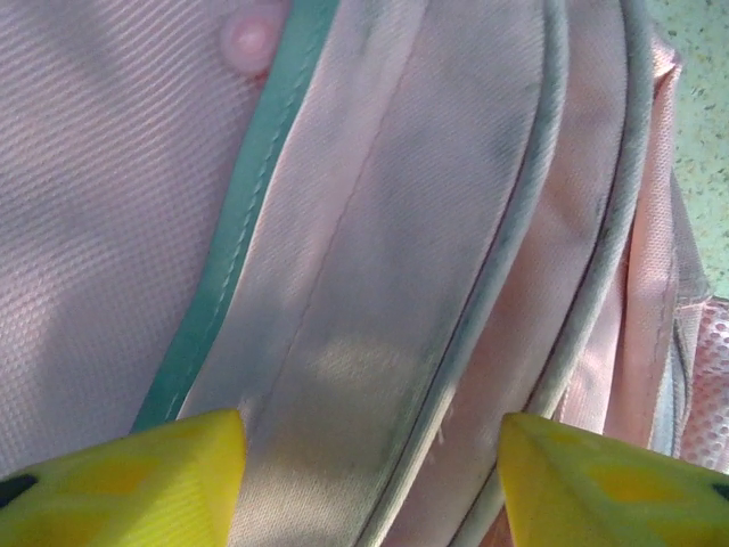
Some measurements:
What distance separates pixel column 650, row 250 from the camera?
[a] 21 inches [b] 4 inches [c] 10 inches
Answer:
b
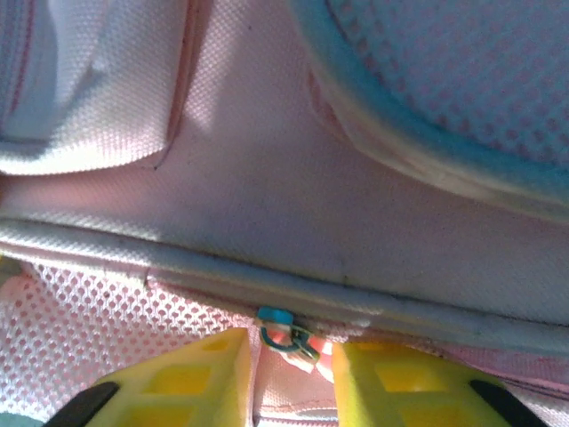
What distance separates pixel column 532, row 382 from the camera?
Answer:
3 inches
